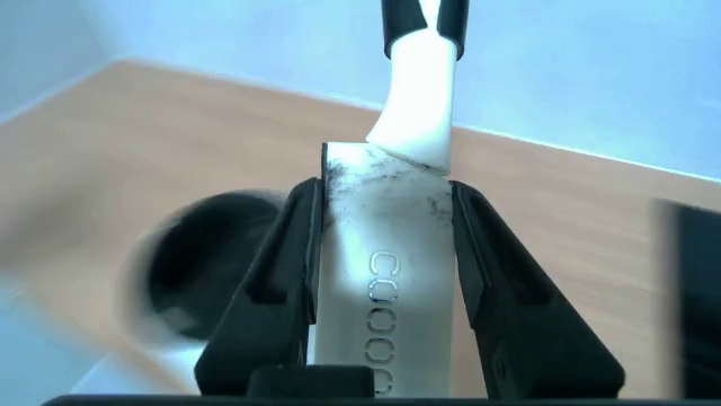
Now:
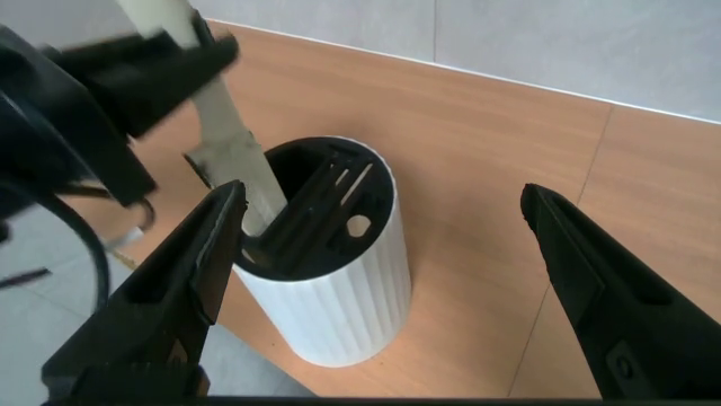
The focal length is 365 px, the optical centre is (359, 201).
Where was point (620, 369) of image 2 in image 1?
on the gripper
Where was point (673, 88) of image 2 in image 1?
[595, 134]
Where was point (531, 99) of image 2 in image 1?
[473, 142]
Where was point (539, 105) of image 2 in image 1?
[481, 147]
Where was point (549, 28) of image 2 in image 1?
[485, 78]
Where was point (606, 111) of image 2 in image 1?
[541, 153]
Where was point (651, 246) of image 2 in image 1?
[584, 282]
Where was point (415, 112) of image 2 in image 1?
hidden
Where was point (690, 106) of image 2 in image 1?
[611, 150]
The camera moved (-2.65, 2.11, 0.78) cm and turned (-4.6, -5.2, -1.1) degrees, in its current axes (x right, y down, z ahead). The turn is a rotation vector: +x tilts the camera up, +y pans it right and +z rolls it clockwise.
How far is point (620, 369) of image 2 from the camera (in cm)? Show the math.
In image 1: it moves with the camera, so can't triangulate
Depth ≈ 8.1 cm
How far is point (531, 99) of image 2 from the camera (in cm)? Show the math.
In image 1: (473, 142)
Lens distortion: small
Without the rotation = (473, 142) rotated by (4.6, 5.2, 1.1) degrees = (514, 112)
Disparity in x = 514 − 531 = -17 px
Pixels from centre = 514 − 359 = 155 px
Depth = (focal length × move right − pixels from centre × move ahead) ÷ disparity = (365 × (-2.65) − 155 × 0.78) ÷ (-17) = (-967.25 − 120.9) ÷ (-17) = -1088.15 ÷ (-17) = 64.0 cm
